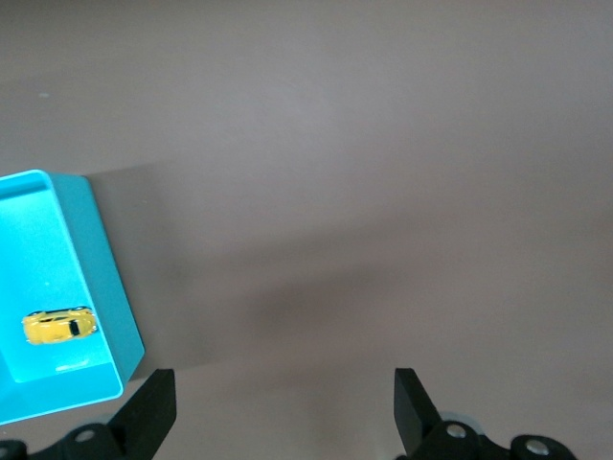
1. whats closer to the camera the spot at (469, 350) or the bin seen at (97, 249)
I'd say the bin seen at (97, 249).
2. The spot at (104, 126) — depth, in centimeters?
Its depth is about 53.7 centimeters.
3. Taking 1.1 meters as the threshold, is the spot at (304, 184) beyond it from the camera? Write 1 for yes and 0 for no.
0
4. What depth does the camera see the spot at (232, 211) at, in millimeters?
About 568 millimeters from the camera.
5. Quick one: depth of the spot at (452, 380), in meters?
Close to 0.639 meters.
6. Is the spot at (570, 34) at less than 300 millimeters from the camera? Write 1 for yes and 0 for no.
0
